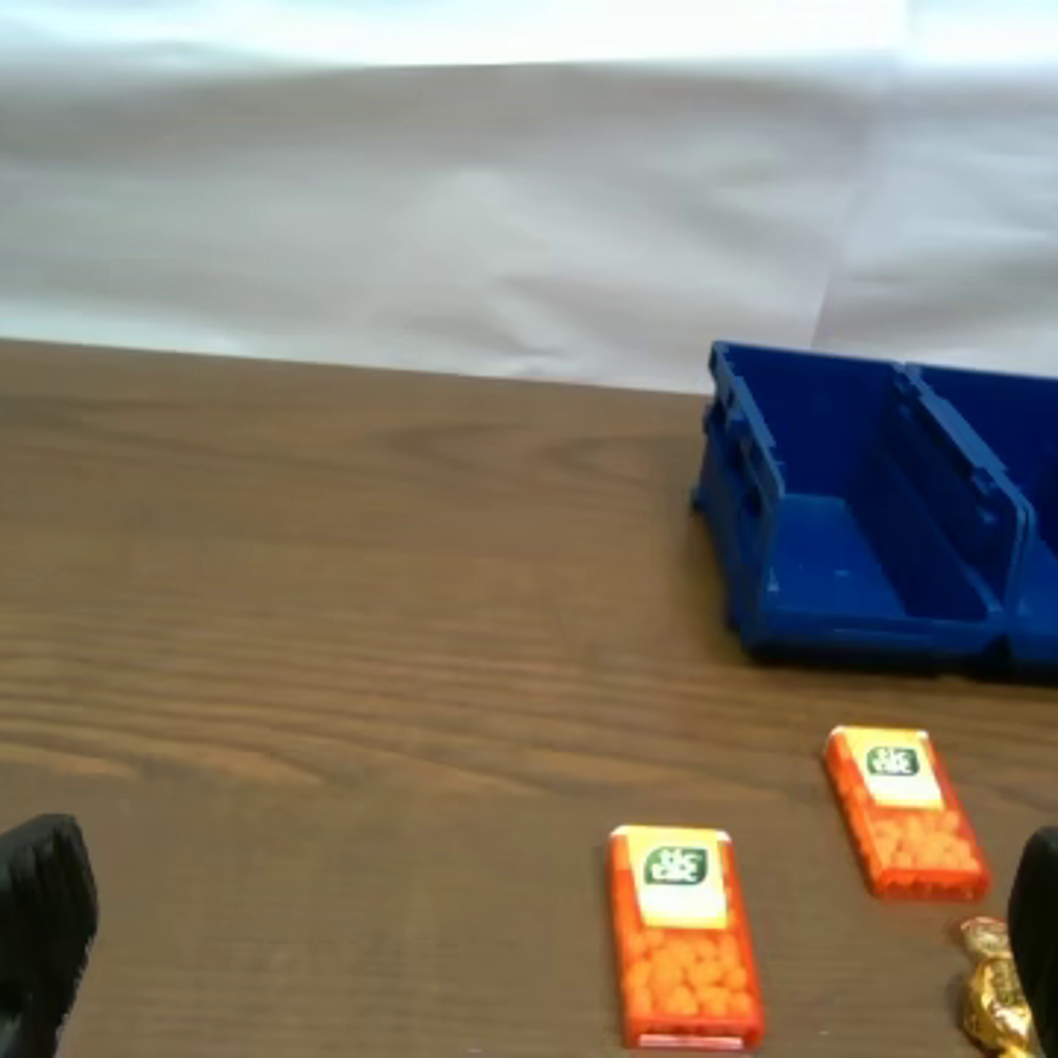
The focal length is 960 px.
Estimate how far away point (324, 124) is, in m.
0.54
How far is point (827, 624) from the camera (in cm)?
37.5
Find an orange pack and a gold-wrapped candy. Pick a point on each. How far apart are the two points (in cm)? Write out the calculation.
Orange pack: at (680, 921), depth ≈ 27.4 cm
Gold-wrapped candy: at (985, 997), depth ≈ 26.6 cm
Offset across the image ≈ 8.7 cm
Depth offset = 27.4 - 26.6 = 0.8 cm
Distance = √(offset across the image² + depth offset²) = √(8.7² + 0.8²) = 8.7 cm
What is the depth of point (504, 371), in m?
0.62
